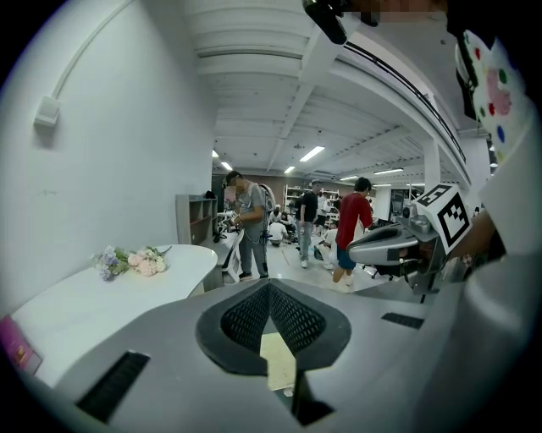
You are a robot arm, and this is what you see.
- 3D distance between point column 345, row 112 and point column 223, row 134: 3.16 meters
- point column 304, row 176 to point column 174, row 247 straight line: 5.80 meters
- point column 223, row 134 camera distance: 3.14 meters
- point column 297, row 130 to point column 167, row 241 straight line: 3.71 meters
